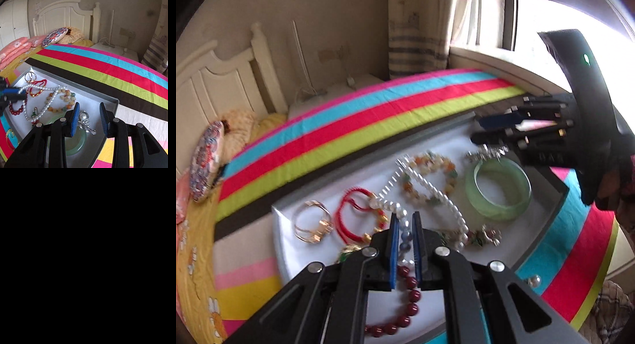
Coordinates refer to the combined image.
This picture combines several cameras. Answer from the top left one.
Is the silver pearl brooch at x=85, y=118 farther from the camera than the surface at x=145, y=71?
No.
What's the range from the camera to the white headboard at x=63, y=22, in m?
I'd say 0.923 meters.
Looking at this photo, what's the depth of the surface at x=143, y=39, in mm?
Roughly 621 millimeters.
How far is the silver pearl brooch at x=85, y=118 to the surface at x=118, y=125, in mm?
Approximately 69 millimeters.
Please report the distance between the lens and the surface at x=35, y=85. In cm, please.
20.9 centimeters from the camera.
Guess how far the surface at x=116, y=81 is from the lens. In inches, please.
Close to 8.7 inches.
